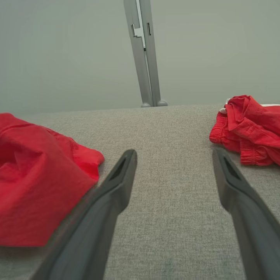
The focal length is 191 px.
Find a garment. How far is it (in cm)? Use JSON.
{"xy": [15, 182], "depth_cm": 15.8}
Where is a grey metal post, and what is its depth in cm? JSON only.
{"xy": [144, 54], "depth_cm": 59.7}
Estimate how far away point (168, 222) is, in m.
0.180
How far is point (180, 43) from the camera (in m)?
0.577
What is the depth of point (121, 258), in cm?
15.8
